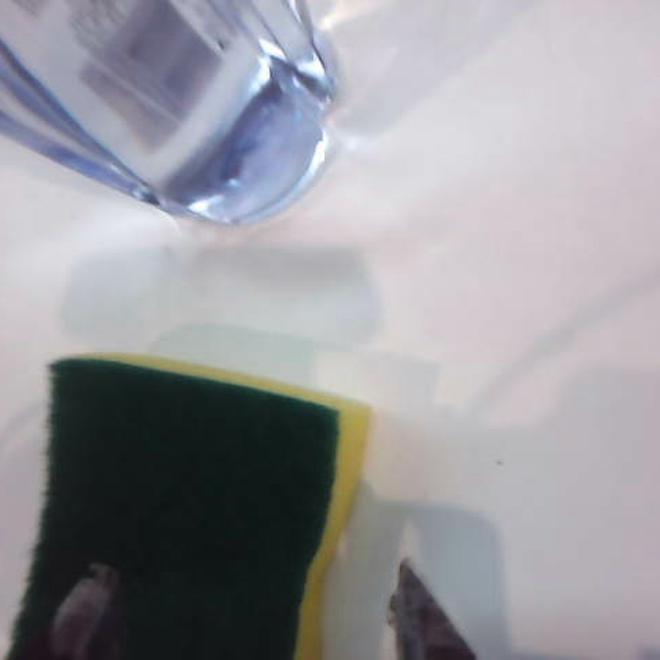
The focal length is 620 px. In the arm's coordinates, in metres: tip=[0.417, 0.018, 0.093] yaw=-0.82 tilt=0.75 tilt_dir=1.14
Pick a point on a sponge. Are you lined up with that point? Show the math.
Sponge: pixel (191, 508)
Where the gripper would land if it went straight down: (333, 533)
Gap right in the image ~ -0.031 m
Gap up in the image ~ 0.004 m
Image right, in the arm's axes = (cos(yaw), sin(yaw)) = (cos(-0.82), sin(-0.82)) = (0.682, -0.731)
Image up, in the arm's axes = (-sin(yaw), cos(yaw)) = (0.731, 0.682)
Move = gap right * image right + gap up * image up = -0.031 * (0.682, -0.731) + 0.004 * (0.731, 0.682) = (-0.018, 0.025) m
New position = tip + move = (0.417, 0.018) + (-0.018, 0.025) = (0.399, 0.043) m
Length of the move = sqrt((-0.018)**2 + 0.025**2) = 0.031 m
Lined up (within 0.02 m)? 0.031 >= 0.02, so no
